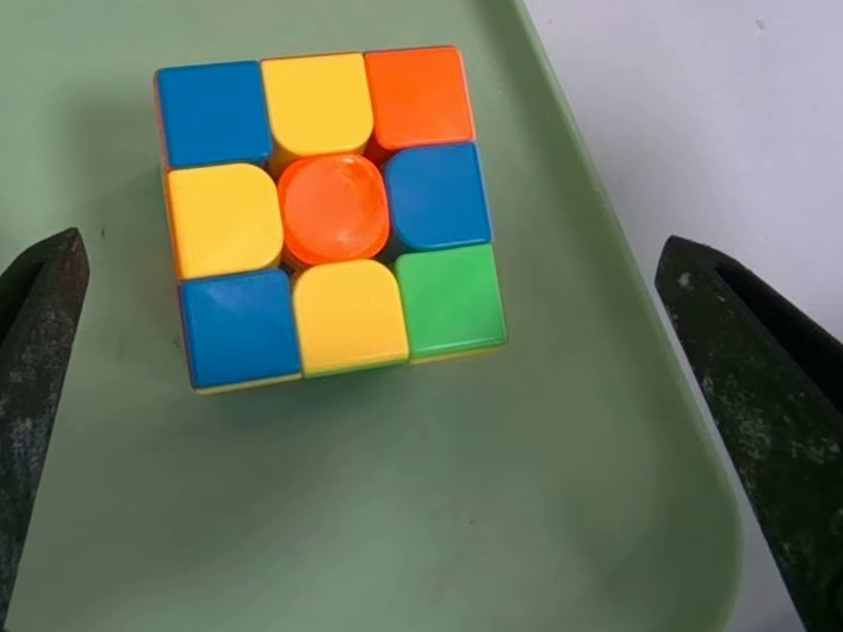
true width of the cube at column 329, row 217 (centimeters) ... 5.6
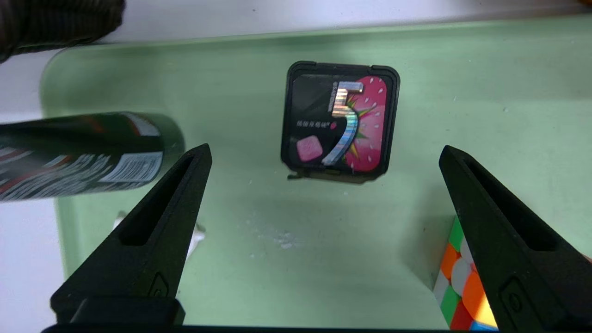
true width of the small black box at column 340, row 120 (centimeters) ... 4.1
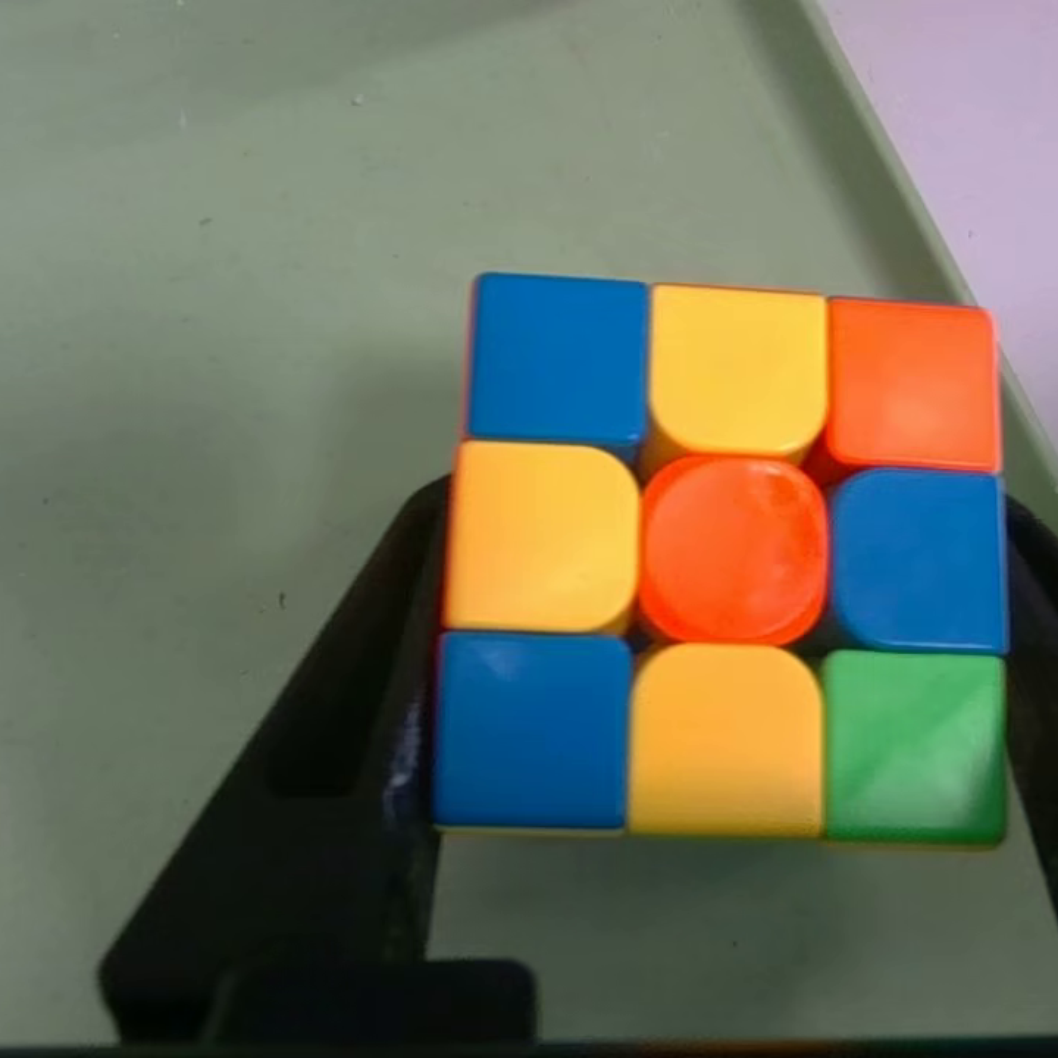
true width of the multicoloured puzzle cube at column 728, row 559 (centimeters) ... 5.9
